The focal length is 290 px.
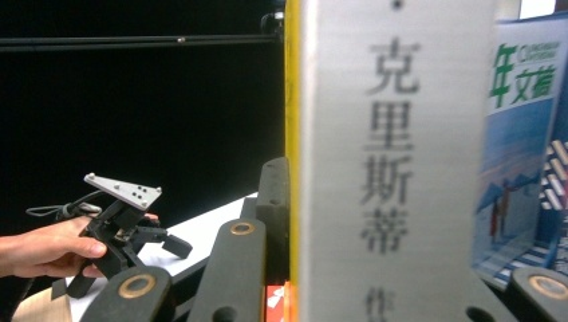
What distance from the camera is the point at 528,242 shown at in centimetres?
35.7

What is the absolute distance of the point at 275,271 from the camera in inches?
3.32

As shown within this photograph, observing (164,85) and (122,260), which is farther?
(164,85)

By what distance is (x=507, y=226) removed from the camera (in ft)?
1.034

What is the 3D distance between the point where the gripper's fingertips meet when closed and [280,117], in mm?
1485

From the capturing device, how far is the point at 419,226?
42 mm

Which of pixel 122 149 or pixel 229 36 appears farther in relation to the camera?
pixel 229 36

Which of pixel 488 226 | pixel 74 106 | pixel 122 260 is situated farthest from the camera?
pixel 74 106

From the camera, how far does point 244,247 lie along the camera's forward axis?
0.069 meters

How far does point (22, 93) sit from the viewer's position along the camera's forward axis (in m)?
0.903

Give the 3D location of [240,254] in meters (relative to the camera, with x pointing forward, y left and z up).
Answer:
(0.067, 0.010, -0.021)

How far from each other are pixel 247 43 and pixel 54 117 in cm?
83.7

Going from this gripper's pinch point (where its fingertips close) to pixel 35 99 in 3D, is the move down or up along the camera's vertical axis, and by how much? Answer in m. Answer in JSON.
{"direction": "up", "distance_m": 0.209}

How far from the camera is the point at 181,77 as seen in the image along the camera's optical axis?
1.216 metres

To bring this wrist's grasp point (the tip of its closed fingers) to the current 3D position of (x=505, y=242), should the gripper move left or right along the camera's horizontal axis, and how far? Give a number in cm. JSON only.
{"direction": "right", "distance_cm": 23.8}

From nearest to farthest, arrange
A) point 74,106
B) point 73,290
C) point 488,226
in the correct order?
point 488,226, point 73,290, point 74,106

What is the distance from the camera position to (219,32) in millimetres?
1302

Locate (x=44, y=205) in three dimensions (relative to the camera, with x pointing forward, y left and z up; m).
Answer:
(0.976, 0.806, -0.147)

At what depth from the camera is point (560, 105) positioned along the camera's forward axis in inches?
12.28

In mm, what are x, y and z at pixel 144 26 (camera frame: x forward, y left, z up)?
(1109, 534, 523)

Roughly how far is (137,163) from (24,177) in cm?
33.9

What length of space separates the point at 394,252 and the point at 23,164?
1.225 metres

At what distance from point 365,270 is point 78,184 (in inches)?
48.66

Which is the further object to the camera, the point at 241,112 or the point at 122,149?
the point at 241,112

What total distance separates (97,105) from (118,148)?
169 mm

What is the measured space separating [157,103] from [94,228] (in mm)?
940

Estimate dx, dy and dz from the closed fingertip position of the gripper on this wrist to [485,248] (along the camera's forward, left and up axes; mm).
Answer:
(181, -197, -80)
